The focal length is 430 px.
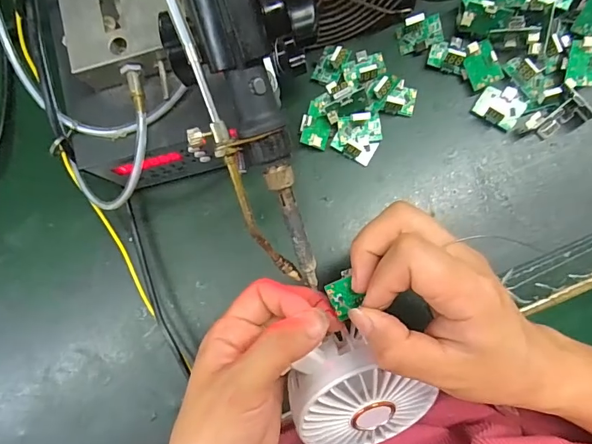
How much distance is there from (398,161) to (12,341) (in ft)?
1.09

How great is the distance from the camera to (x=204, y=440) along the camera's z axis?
0.19 m

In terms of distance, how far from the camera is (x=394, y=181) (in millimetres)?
315

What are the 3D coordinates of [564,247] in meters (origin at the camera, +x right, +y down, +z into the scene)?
(0.185, 0.018, 0.292)

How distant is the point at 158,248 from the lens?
0.33 metres

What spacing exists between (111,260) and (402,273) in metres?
0.24

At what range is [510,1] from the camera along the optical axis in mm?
288

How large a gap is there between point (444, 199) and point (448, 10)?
13.7cm

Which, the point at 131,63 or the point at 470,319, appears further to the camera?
the point at 131,63

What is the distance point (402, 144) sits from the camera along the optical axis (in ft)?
1.04

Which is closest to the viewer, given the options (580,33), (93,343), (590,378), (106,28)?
(590,378)

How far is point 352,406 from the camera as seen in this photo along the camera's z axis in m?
0.24

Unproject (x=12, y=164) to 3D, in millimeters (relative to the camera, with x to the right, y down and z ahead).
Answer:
(-226, -45, 346)

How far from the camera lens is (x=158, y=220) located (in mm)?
331

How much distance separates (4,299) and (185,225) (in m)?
0.16

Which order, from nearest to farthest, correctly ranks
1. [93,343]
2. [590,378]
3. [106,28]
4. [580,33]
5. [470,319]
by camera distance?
[470,319]
[590,378]
[106,28]
[580,33]
[93,343]

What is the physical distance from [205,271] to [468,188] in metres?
0.20

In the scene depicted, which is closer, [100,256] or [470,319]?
[470,319]

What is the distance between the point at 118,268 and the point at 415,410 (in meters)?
0.24

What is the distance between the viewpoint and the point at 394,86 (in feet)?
1.02

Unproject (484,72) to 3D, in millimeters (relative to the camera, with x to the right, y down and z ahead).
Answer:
(130, -103, 302)

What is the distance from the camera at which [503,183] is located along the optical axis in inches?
11.94

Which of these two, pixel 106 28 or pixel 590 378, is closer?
pixel 590 378
